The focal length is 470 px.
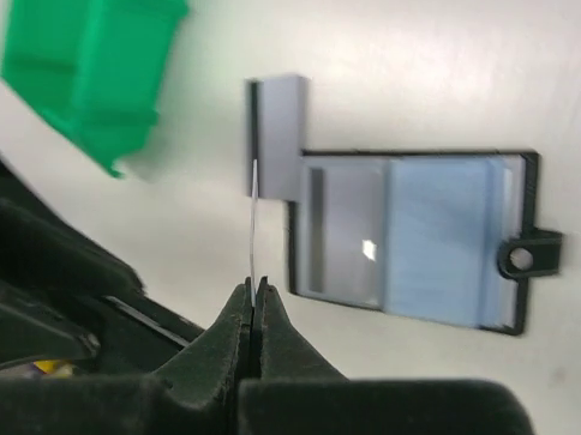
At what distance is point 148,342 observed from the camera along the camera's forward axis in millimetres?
446

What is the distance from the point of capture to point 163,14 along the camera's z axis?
0.358 m

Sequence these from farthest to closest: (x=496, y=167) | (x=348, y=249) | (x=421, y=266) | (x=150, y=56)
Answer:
(x=150, y=56) > (x=348, y=249) > (x=421, y=266) > (x=496, y=167)

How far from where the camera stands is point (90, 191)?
46.5 cm

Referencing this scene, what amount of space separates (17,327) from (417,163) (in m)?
0.217

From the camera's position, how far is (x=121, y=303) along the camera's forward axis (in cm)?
46.2

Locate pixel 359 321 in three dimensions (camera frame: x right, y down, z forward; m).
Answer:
(0.047, 0.071, 0.319)

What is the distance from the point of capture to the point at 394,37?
28.4cm

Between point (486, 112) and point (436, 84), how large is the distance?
1.29 inches

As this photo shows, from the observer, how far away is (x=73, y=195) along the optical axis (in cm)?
48.1

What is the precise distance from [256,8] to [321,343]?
0.242 meters

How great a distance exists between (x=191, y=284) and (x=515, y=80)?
0.286 metres

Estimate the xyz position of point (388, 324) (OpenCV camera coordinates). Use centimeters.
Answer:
(6.4, 7.0, 30.8)

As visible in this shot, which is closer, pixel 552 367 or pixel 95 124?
pixel 552 367

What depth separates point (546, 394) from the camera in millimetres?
262

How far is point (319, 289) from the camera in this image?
32.4 centimetres

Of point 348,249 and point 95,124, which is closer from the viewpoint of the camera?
point 348,249

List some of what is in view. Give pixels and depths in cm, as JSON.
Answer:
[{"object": "small black folding card holder", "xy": [522, 257], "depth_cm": 23.2}, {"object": "white table", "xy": [430, 62], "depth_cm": 27.4}]
